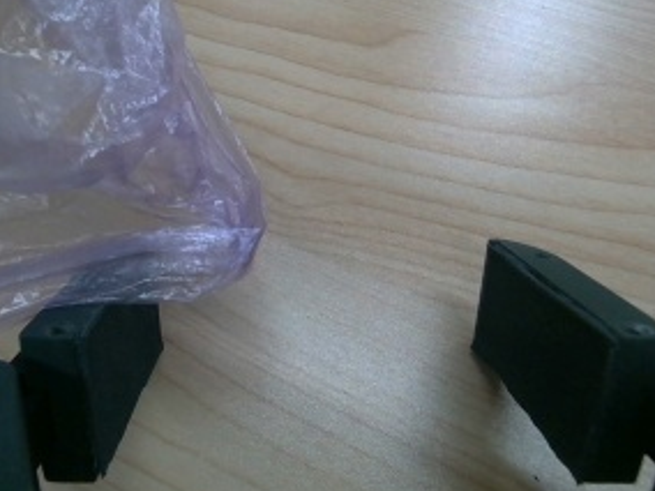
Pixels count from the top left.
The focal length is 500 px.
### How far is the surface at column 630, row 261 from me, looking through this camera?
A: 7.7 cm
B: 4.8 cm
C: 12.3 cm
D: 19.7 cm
C

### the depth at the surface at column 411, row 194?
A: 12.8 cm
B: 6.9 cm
A

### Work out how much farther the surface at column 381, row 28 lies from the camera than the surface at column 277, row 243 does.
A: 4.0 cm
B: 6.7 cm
A

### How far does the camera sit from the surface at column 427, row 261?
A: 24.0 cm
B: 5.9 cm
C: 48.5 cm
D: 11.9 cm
D

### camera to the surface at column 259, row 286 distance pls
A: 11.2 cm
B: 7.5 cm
A

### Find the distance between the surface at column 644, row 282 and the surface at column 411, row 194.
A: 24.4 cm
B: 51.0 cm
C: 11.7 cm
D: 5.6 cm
D

